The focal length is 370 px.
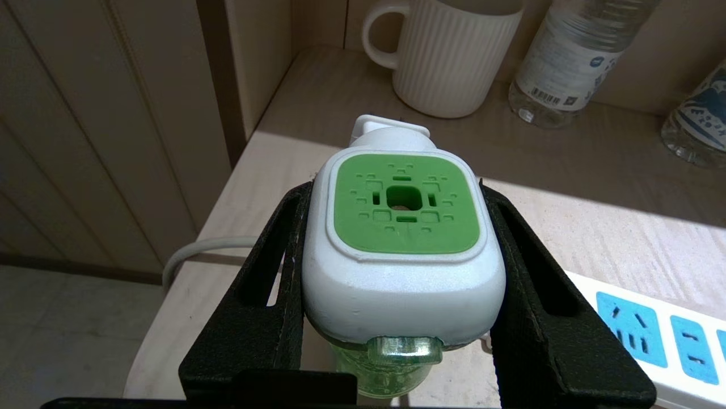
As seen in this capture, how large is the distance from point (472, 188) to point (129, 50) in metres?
0.51

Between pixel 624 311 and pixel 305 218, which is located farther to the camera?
pixel 624 311

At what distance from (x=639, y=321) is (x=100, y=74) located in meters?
0.62

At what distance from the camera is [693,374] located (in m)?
0.18

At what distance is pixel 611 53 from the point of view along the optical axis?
11.16 inches

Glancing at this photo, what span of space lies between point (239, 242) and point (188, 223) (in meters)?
0.62

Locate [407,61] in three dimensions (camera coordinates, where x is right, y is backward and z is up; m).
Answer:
(0.037, -0.308, 0.124)

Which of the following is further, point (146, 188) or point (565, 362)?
point (146, 188)

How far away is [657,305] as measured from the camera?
20.6 cm

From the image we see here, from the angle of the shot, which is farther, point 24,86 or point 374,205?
point 24,86

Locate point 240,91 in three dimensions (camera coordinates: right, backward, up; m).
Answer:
(-0.084, -0.251, 0.081)

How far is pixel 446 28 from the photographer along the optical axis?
270 millimetres

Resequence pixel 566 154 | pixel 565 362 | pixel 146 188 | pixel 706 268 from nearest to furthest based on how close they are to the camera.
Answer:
1. pixel 565 362
2. pixel 706 268
3. pixel 566 154
4. pixel 146 188

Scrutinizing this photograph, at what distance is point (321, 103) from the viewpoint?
1.068ft

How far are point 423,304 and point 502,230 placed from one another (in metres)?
0.04

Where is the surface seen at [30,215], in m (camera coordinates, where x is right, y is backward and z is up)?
(-0.719, -0.788, -0.011)

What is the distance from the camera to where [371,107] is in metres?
0.33

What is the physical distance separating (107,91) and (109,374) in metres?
0.67

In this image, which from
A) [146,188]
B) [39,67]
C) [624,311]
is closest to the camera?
[624,311]

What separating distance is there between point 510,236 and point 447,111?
9.66 inches

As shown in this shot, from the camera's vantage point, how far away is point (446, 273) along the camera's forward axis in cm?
8.5

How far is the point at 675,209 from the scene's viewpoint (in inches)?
11.80

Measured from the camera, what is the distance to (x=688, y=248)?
27.5 centimetres
